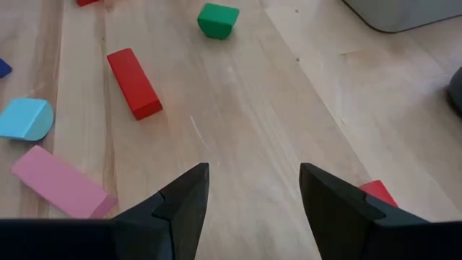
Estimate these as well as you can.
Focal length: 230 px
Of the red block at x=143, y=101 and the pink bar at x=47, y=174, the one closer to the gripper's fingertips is the red block.
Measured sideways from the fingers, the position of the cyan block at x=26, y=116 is 17 cm left.
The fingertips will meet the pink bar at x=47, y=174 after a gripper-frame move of 14 cm left, 3 cm down and 4 cm forward.
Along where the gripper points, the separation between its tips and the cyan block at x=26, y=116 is 8 cm.
